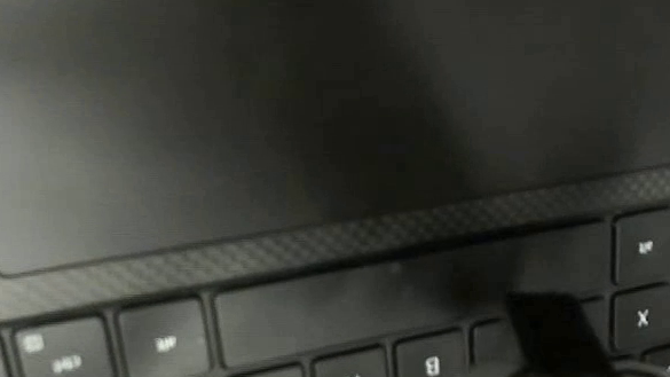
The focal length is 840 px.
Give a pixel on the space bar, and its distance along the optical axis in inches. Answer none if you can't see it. (x=378, y=289), 7.1 inches
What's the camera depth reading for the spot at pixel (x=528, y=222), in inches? 7.4
